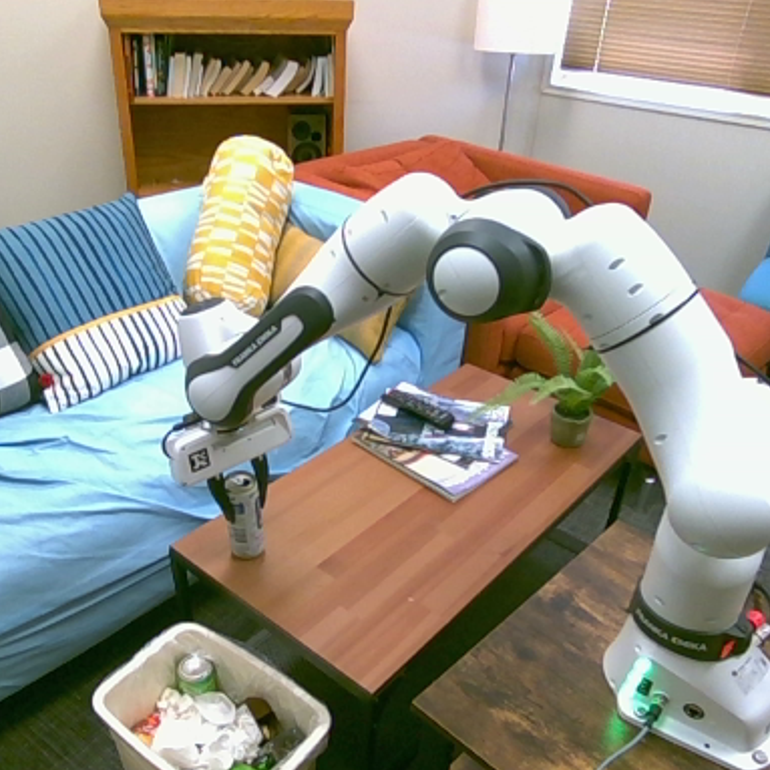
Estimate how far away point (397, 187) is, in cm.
84.8
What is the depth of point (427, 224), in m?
0.831
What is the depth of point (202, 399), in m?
1.009
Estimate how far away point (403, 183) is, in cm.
84.4
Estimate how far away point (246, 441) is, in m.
1.211
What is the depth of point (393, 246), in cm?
85.3
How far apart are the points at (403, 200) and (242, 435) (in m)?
0.486
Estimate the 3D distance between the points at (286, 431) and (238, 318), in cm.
22.7
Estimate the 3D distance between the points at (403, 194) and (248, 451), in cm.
50.8
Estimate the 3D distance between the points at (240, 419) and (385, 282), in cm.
26.4
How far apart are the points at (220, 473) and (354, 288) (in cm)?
42.9
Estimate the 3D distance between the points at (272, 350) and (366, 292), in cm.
13.3
